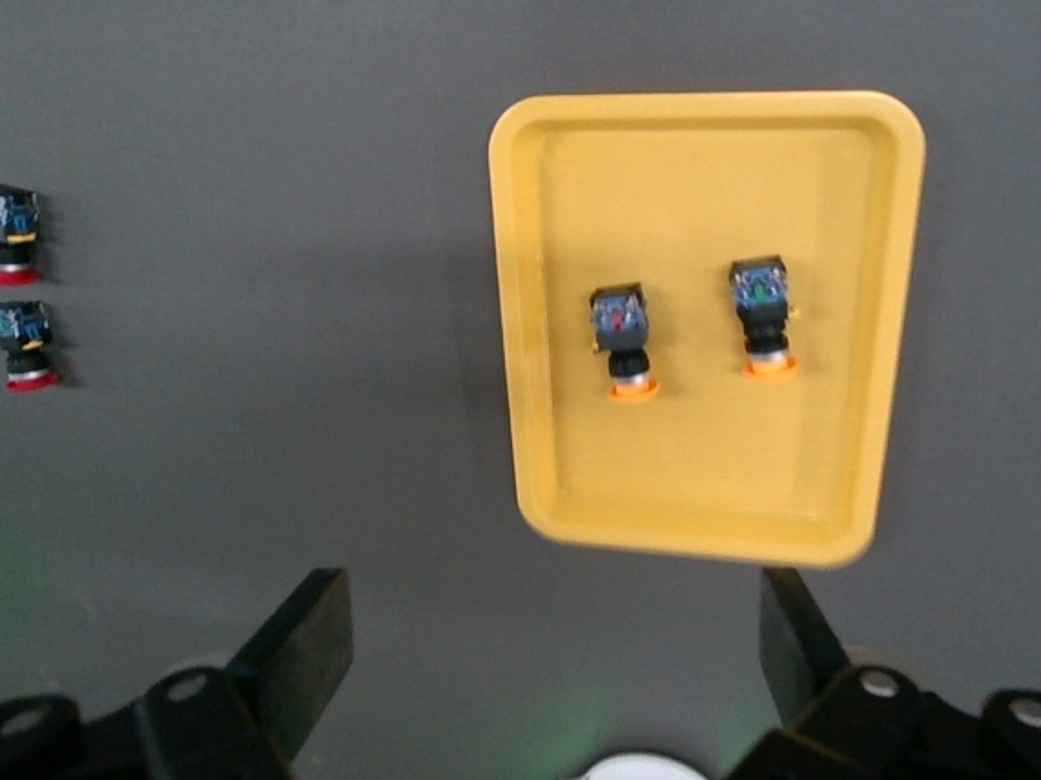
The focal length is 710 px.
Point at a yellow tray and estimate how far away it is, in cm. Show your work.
Position in the image: (653, 188)
Edges: (504, 328), (899, 328)
Size in the image = 899 - 504 = 395 px
Real size ≈ 26.4 cm
Distance = focal length × real size / size in the image = 710 × 26.4 / 395 = 47.5 cm
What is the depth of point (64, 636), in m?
0.777
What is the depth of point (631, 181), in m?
0.474
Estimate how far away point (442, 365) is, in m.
0.558
